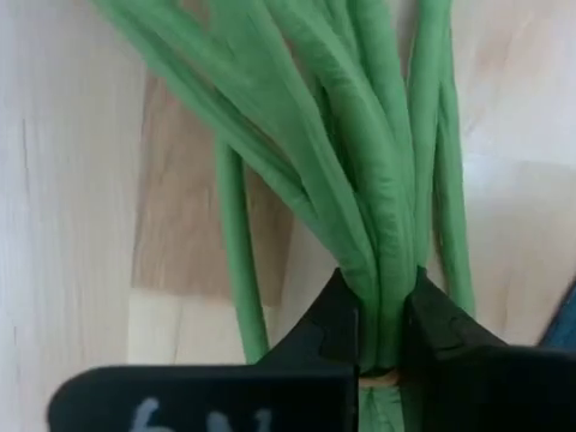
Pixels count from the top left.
- 4.5 cm: is the spot at x=420, y=315 farther than that from the camera? (yes/no)
- Yes.
- Depth of the spot at x=258, y=311 from the viewer?
- 11.0 cm.
- Which is more close to camera, the spot at x=457, y=334 or the spot at x=461, y=251?
- The spot at x=457, y=334.
- I want to know how far the spot at x=472, y=276 is from the camera.
- 11.1 cm.
